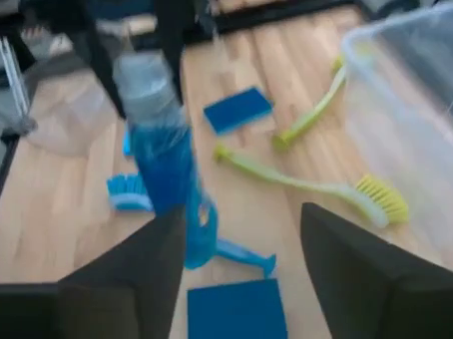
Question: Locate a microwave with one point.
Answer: Not found.

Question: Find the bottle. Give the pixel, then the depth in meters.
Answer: <165, 151>, 0.196m

